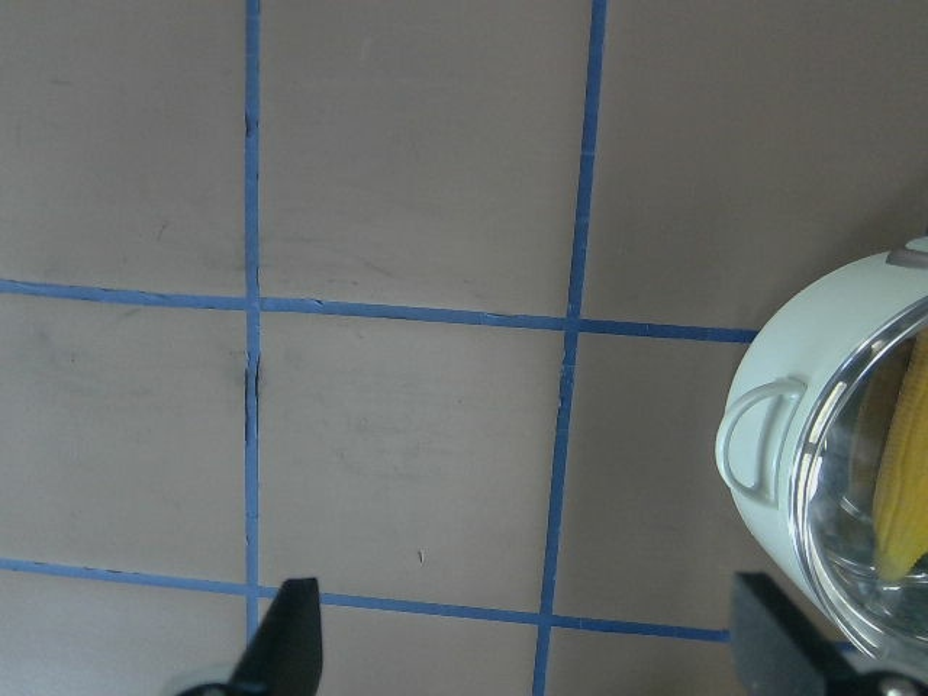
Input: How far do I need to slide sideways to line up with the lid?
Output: 9.6 in right
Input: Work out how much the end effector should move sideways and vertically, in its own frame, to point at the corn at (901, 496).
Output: 10.2 in right; 2.4 in down
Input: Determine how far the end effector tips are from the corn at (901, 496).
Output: roughly 14.5 in
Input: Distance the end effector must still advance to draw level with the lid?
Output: roughly 10.7 in
